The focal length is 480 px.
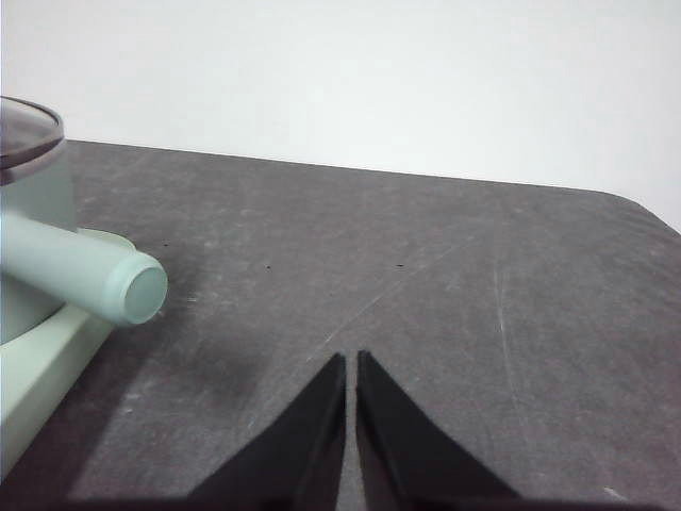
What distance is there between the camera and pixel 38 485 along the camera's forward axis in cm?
23.2

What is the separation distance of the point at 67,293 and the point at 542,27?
64.4 centimetres

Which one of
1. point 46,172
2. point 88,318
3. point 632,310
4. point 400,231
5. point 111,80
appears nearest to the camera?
point 46,172

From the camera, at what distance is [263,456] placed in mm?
76

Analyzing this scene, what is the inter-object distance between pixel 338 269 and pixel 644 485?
0.278 metres

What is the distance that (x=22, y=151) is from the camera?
0.226m

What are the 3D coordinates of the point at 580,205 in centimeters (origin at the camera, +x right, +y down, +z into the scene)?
(32.6, -6.8, 68.0)

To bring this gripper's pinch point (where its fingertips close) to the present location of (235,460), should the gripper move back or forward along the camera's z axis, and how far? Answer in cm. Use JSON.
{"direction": "back", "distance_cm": 4.8}

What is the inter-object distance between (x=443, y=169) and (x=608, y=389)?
0.448m

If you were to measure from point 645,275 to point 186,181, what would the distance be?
537 millimetres

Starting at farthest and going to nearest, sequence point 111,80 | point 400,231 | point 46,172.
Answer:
point 111,80
point 400,231
point 46,172

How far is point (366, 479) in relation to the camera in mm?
106

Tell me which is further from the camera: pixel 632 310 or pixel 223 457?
pixel 632 310

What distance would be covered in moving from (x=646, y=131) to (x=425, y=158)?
1.025 feet

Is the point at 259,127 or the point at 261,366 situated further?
the point at 259,127

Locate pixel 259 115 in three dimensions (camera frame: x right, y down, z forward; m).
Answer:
(-0.129, -0.199, 0.690)

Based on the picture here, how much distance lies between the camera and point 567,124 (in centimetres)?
68.5

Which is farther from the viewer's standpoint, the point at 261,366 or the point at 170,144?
the point at 170,144

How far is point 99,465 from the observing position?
24.6 centimetres

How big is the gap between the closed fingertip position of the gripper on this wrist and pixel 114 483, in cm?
18.4

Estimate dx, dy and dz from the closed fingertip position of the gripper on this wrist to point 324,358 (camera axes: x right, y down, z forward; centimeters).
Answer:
(-1.9, 4.4, 21.4)

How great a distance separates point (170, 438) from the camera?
0.873 feet

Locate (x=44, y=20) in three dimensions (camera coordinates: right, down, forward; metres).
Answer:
(-0.403, -0.308, 0.632)

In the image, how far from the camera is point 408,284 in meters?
0.441

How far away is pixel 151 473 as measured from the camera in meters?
0.246

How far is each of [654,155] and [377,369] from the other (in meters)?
0.759

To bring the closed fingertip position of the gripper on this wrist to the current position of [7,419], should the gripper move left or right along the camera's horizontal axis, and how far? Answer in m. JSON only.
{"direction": "left", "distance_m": 0.144}
